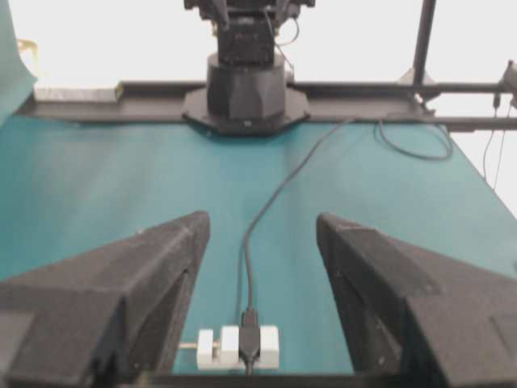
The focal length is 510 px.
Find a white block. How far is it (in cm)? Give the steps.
Location: (205, 339)
Edge pixels: (204, 330), (204, 364)
Size in the image = 364 − 330 = 34 px
Physical size ≈ 2.5 cm
Depth = focal length × physical size / size in the image = 510 × 2.5 / 34 = 37.5 cm
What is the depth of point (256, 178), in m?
0.620
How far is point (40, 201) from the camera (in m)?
0.581
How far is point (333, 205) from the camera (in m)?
0.567
